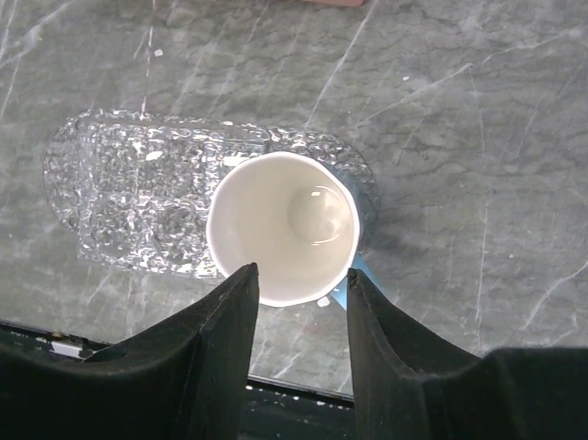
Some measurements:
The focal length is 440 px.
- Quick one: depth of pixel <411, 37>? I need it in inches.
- About 12.4 in.
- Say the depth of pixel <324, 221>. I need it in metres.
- About 0.330 m.
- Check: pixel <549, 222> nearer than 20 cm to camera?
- No.
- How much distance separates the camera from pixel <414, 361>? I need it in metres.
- About 0.070 m.
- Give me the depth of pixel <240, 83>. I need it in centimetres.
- About 34.9 cm.
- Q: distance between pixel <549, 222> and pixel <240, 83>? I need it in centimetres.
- About 25.6 cm.
